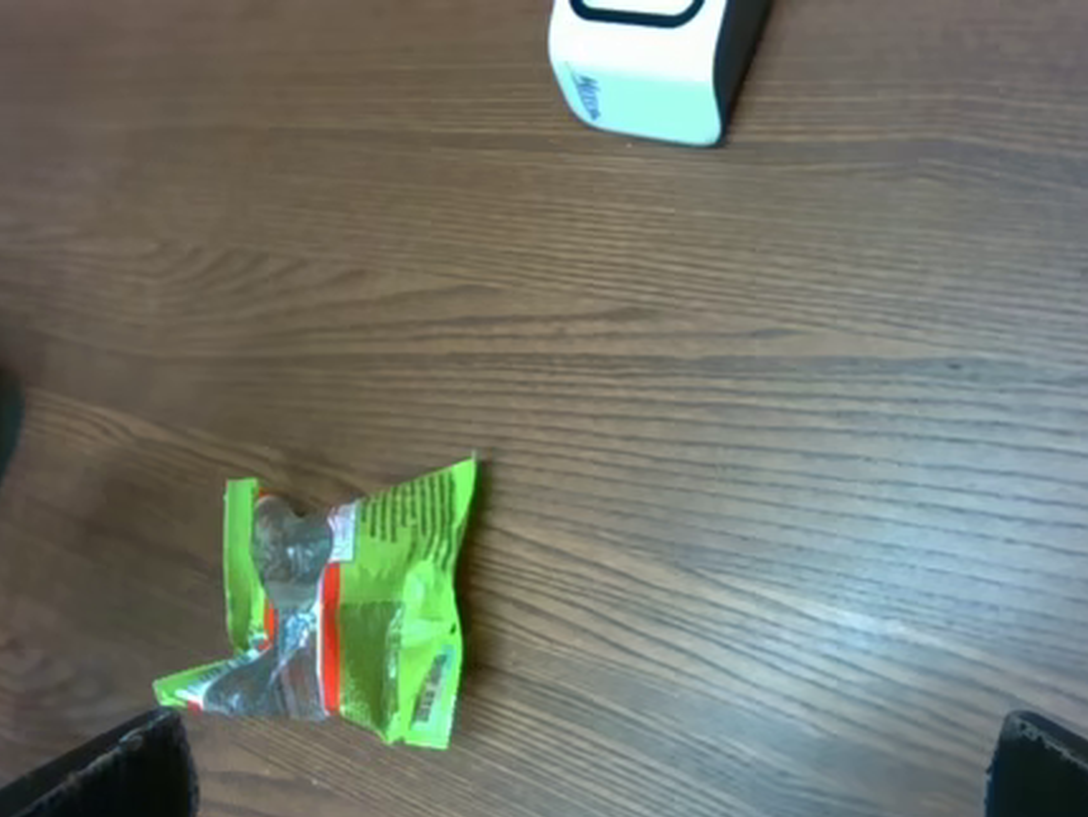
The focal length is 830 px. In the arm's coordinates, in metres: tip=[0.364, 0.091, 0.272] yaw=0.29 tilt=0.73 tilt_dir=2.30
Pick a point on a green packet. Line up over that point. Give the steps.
Green packet: at (343, 605)
Spot straight below the gripper: (819, 671)
Gap right in the picture ~ -0.202 m
Gap up in the picture ~ 0.027 m
Picture right, in the arm's axes = (cos(yaw), sin(yaw)) = (cos(0.29), sin(0.29)) = (0.958, 0.286)
Picture up, in the arm's axes = (-sin(yaw), cos(yaw)) = (-0.286, 0.958)
Move = gap right * picture right + gap up * picture up = -0.202 * (0.958, 0.286) + 0.027 * (-0.286, 0.958) = (-0.201, -0.032) m
Goal = tip + move = (0.364, 0.091) + (-0.201, -0.032) = (0.163, 0.059) m
Distance to move = sqrt((-0.201)**2 + (-0.032)**2) = 0.204 m
Lined up to begin with (within 0.02 m)? 0.204 >= 0.02, so no
